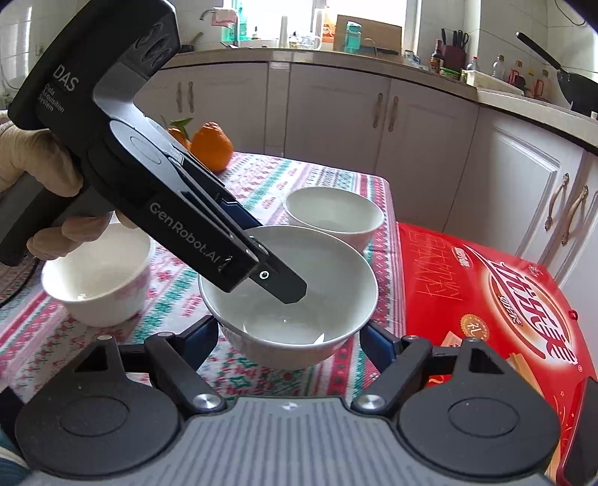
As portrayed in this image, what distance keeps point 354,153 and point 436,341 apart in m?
0.949

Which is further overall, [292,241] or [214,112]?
[214,112]

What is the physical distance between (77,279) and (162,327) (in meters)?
0.114

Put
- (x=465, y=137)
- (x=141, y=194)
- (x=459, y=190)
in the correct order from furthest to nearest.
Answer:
(x=459, y=190)
(x=465, y=137)
(x=141, y=194)

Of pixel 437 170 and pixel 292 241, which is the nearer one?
pixel 292 241

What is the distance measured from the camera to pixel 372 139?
3.235 ft

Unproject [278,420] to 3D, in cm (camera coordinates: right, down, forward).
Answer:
(-0.2, 3.3, 4.9)

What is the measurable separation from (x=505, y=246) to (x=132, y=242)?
85.2 cm

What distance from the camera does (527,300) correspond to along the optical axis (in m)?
0.283

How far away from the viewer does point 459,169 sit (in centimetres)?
95.5

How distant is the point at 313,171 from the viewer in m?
0.531

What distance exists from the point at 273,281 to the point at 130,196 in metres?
0.080

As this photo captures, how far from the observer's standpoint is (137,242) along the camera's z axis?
0.242 meters

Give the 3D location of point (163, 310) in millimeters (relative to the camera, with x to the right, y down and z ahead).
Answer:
(-114, 48, 231)

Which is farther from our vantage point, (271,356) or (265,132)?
(265,132)

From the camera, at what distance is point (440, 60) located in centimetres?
98.2

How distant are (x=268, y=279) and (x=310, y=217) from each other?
20.9cm

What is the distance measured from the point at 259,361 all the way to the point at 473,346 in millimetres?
97

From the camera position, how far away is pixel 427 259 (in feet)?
1.120

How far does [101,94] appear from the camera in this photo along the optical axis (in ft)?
0.285

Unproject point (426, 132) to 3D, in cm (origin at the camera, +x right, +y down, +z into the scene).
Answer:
(53.2, -48.2, 91.3)

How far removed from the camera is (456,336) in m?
0.242

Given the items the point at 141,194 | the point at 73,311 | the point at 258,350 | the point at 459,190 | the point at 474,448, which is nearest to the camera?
the point at 474,448
